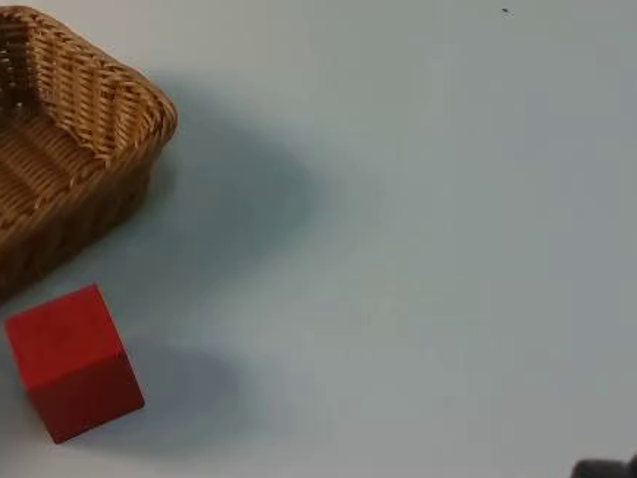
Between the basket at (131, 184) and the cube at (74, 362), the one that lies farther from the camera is the basket.
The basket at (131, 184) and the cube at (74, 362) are 14cm apart.
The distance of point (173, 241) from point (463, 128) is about 20cm.
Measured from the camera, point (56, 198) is 47cm away.
